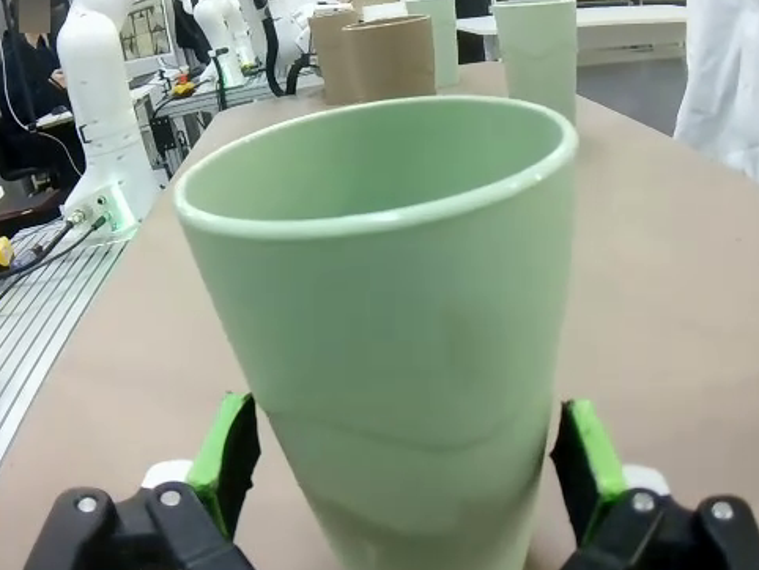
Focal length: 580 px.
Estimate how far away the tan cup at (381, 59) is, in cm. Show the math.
Physical size ≈ 8.0 cm
Edge pixels: (348, 63), (434, 54)
Size in pixels = √((434 − 348)² + (63 − 54)²) = 86 px
Distance from the camera = focal length × physical size ÷ size in pixels = 580 × 8.0 ÷ 86 = 54.0 cm
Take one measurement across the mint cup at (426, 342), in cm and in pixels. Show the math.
Physical size ≈ 6.0 cm
Edge pixels: (227, 333), (557, 348)
Size in pixels = √((557 − 227)² + (348 − 333)²) = 330 px
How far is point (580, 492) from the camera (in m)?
0.101
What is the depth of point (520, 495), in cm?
11.5
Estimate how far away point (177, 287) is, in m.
0.474
